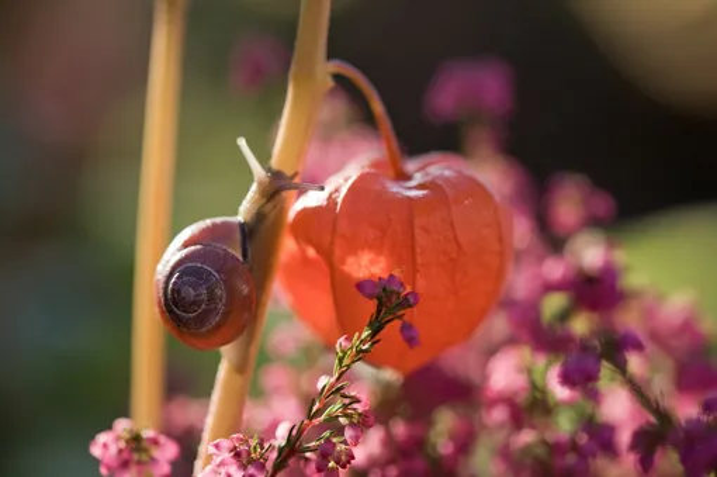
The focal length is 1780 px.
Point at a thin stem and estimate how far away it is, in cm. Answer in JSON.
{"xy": [376, 111], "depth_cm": 30.9}
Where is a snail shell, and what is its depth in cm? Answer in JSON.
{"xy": [207, 283], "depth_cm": 26.8}
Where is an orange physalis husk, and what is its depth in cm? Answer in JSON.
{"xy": [401, 238], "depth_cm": 29.2}
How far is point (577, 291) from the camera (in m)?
0.345
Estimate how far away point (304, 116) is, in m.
0.291
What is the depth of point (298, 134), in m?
0.291
